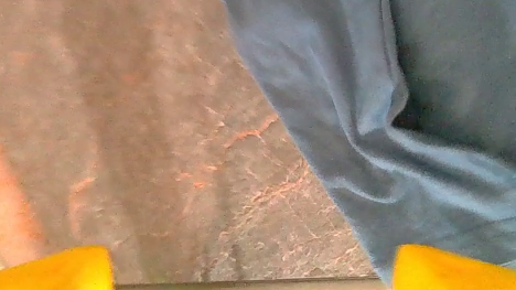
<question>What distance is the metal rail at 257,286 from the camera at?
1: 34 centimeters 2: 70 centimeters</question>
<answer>1: 34 centimeters</answer>
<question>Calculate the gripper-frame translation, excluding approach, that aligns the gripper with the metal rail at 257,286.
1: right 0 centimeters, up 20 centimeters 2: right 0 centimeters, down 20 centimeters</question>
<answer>2: right 0 centimeters, down 20 centimeters</answer>
